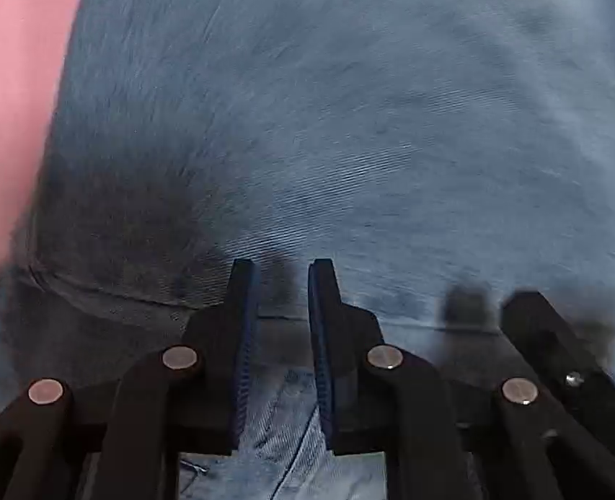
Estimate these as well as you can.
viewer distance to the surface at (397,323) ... 16.3cm
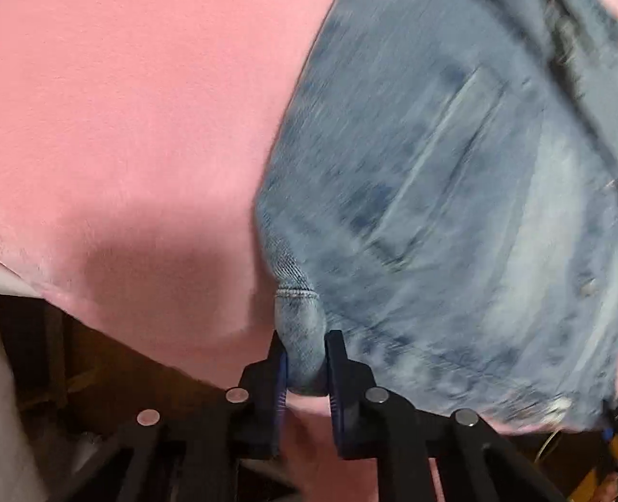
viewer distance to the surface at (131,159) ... 12.0cm
